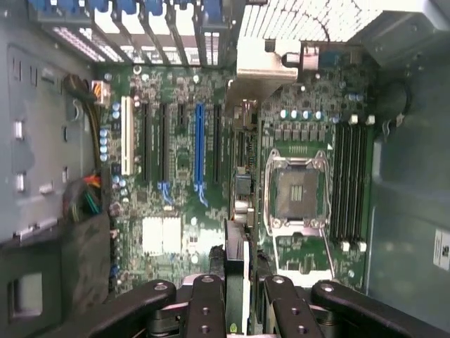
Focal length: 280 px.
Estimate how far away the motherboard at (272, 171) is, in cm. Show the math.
Real span ≈ 30.4 cm
Opposite edges: (112, 175), (370, 170)
Span in the image = √((370 - 112)² + (175 - 170)²) = 258 px
Distance from the camera = focal length · real span / span in the image = 280 · 30.4 / 258 = 33.0 cm
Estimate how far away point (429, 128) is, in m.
0.239
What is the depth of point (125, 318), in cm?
8.2
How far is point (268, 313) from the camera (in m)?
0.091
